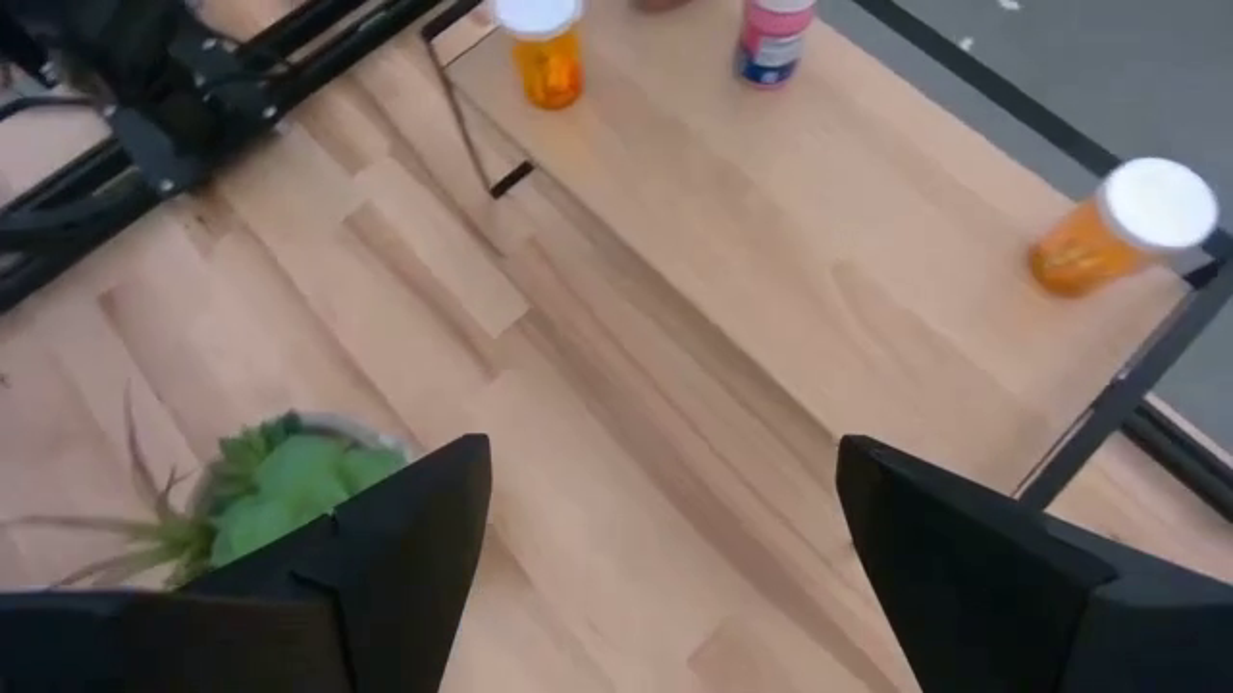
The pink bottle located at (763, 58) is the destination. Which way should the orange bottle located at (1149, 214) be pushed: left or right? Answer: left
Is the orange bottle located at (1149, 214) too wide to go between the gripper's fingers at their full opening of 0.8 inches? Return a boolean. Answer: true
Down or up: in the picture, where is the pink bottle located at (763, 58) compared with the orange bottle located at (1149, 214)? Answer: up
